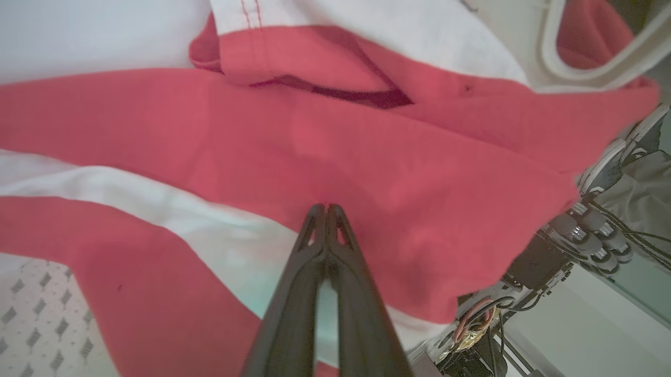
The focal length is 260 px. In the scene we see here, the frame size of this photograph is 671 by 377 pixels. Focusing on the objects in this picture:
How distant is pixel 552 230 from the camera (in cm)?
27.3

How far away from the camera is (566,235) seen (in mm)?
260

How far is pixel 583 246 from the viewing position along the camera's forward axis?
0.827 feet

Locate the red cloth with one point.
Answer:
(367, 156)

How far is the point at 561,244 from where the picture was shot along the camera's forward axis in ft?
0.865
